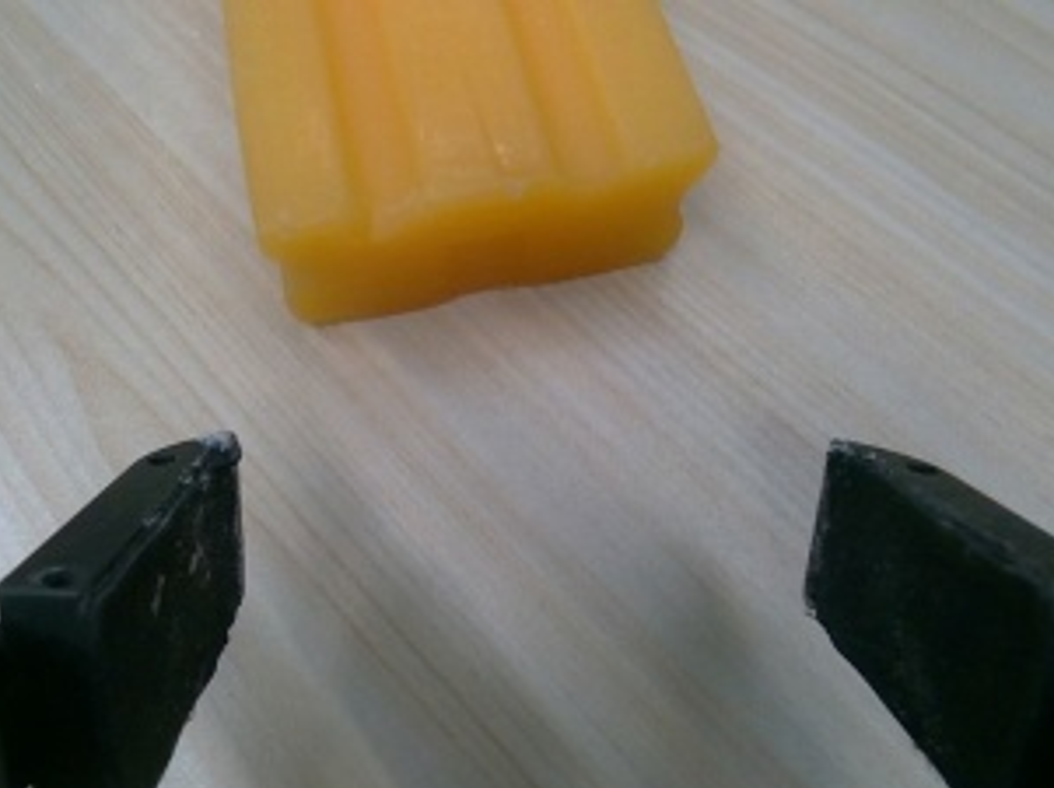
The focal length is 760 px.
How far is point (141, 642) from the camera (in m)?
0.068
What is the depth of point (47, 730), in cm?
6.4
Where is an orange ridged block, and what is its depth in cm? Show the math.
Pixel: (481, 138)
Edges: (245, 165), (704, 114)
Size in the image = √((704 - 245)² + (165 - 114)²) = 462 px
Physical size ≈ 7.1 cm
Distance from the camera = focal length × physical size / size in the image = 760 × 7.1 / 462 = 11.7 cm
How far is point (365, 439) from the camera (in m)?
0.132
